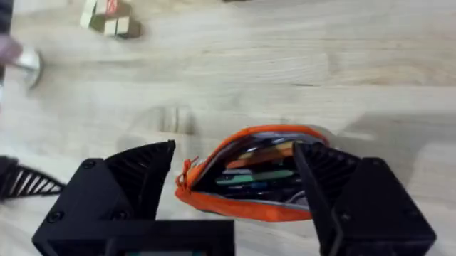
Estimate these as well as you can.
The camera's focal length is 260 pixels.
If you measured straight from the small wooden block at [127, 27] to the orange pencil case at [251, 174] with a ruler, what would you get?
They're about 361 millimetres apart.
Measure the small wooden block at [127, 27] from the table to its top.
It stands 30 millimetres high.
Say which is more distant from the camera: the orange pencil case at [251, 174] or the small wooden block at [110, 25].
That would be the small wooden block.
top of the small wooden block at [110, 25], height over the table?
It reaches 30 millimetres.
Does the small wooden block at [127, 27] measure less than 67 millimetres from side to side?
yes
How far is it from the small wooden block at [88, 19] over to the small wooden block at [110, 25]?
Best guess: 69 millimetres.
